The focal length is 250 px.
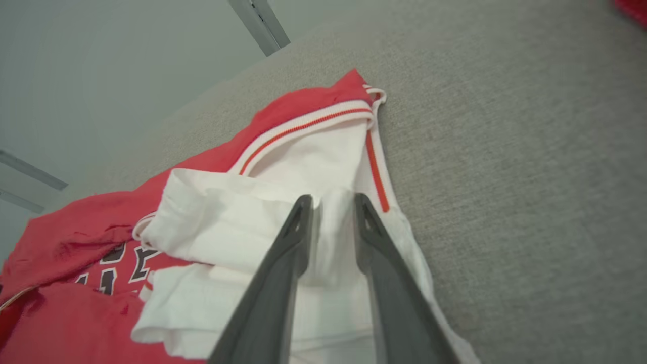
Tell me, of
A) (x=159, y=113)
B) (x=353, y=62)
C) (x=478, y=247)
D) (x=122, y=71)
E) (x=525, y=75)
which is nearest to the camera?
(x=478, y=247)

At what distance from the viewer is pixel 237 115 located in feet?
0.799

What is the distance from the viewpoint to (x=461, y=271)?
94mm

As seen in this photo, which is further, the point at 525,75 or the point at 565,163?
the point at 525,75

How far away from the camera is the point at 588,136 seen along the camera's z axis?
0.097 meters

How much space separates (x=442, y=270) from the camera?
0.097m

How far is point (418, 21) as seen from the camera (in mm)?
198

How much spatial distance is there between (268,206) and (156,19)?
667 millimetres

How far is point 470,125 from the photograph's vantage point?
12.3 centimetres

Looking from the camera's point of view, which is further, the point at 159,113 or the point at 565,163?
the point at 159,113

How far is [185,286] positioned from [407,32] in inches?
8.95

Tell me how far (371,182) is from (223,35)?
63.4 centimetres

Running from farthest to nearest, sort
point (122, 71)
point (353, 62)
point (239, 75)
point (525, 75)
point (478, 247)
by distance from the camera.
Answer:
point (122, 71), point (239, 75), point (353, 62), point (525, 75), point (478, 247)

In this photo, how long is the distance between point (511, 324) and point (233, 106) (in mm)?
273

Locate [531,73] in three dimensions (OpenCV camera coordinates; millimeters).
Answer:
(107, -55, 123)

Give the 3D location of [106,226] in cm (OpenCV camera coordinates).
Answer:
(-17.1, 3.6, 19.3)

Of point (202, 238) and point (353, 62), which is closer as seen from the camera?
point (202, 238)

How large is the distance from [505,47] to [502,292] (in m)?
0.135

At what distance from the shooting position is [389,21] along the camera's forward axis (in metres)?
0.221

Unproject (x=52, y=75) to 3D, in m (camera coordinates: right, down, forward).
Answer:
(-0.717, -0.281, 0.624)

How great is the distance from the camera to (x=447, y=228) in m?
0.103

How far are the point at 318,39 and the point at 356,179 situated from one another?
22.4 centimetres

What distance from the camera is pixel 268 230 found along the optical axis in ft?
0.379
